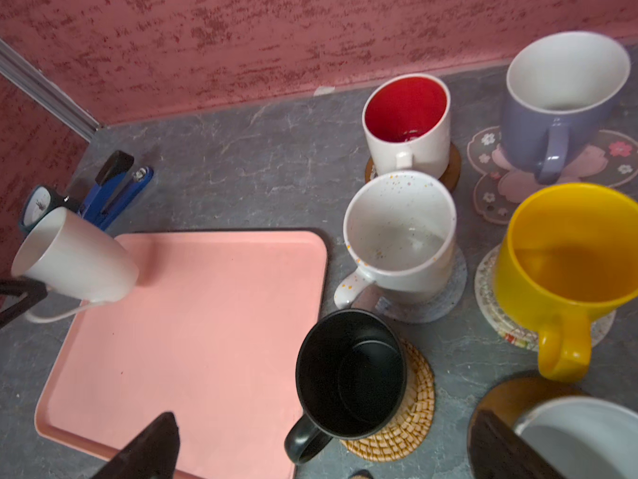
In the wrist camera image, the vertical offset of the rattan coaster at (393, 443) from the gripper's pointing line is 7.1 inches down.
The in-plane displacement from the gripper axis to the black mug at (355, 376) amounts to 1.4 inches right and 5.9 inches down.
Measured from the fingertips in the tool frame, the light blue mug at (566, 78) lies 9.4 inches right, 3.5 inches up and 10.8 inches forward.
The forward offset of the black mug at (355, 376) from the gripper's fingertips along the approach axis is 6.3 inches.
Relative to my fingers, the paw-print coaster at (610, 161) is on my right.
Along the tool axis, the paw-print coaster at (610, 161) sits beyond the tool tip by 9.9 inches.
